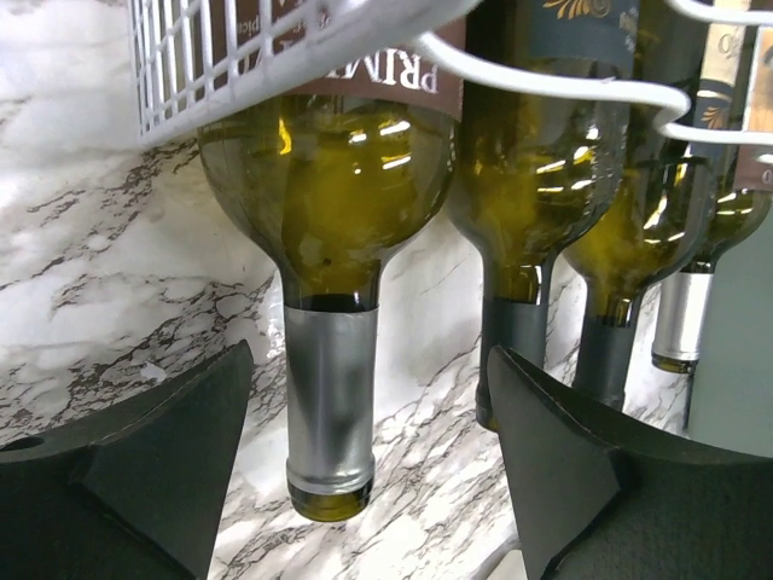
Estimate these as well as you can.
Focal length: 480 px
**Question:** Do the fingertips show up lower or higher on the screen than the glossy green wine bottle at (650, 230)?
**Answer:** lower

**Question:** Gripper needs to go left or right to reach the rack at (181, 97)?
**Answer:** left

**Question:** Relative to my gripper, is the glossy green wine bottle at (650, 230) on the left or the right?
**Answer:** right

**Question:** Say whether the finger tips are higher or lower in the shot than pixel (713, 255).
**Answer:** lower

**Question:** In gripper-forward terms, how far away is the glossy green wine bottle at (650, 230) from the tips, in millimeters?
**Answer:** 91 mm

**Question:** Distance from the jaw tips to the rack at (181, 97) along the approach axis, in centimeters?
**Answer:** 1.2 cm

